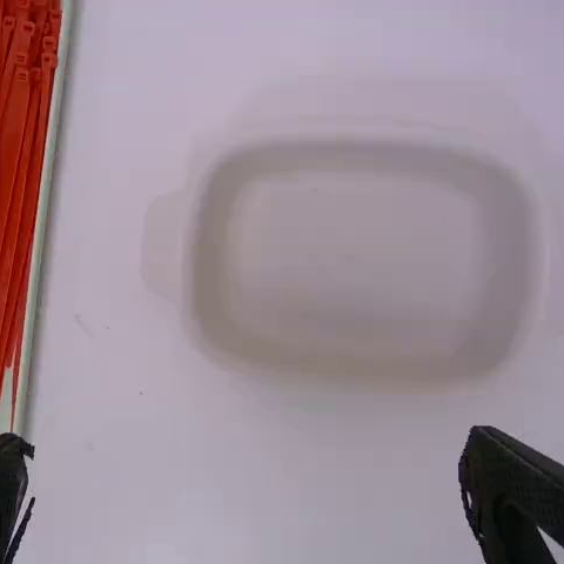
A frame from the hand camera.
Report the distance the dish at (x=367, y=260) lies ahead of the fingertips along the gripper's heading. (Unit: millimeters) 193 millimetres.
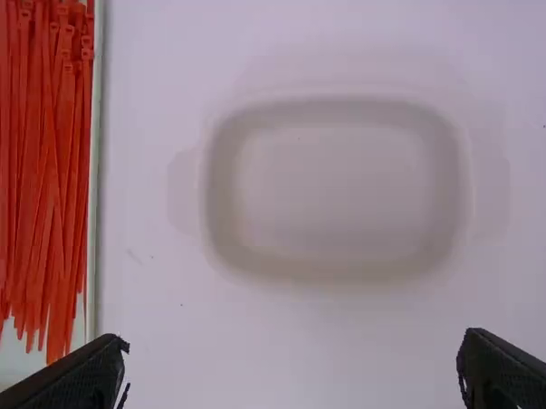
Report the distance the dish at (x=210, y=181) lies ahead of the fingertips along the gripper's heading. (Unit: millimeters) 183 millimetres.
